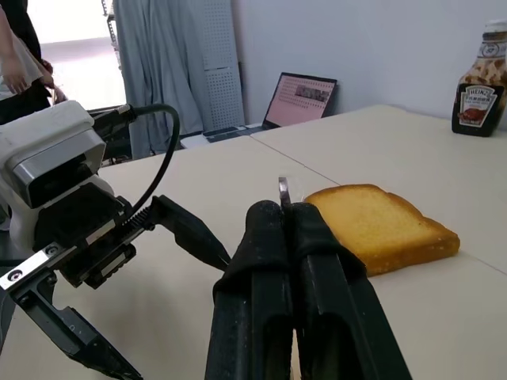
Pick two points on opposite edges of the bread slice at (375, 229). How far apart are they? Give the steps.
True size ≈ 13.4 cm
Endpoints: (318, 191), (424, 262)
Size in pixels = √((424 - 318)² + (262 - 191)²) = 128 px
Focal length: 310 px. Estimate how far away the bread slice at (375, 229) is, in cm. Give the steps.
Distance from the camera = focal length · true size / size in pixels = 310 · 13.4 / 128 = 32.5 cm
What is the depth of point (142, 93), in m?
1.264
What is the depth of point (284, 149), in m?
0.575
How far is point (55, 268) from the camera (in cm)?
16.5
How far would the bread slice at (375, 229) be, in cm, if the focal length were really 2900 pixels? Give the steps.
Distance from the camera = focal length · true size / size in pixels = 2900 · 13.4 / 128 = 303.6 cm
